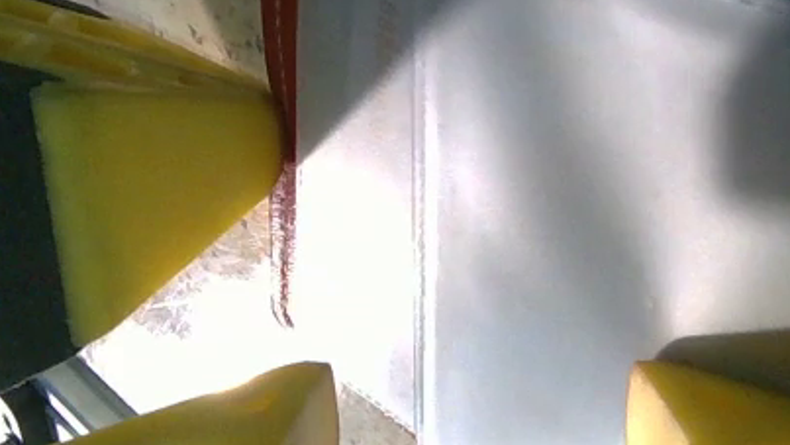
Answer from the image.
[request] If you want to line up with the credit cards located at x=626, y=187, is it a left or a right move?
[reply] Hmm, right.
